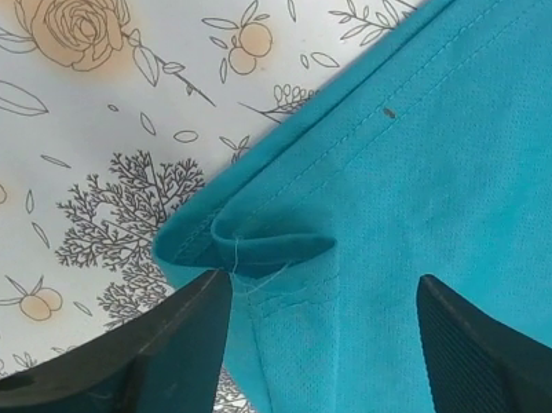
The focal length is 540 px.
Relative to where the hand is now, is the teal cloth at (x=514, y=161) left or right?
right
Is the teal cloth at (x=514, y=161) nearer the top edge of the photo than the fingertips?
yes
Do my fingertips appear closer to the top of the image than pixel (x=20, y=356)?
yes
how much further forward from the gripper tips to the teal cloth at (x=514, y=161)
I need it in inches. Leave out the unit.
2.1
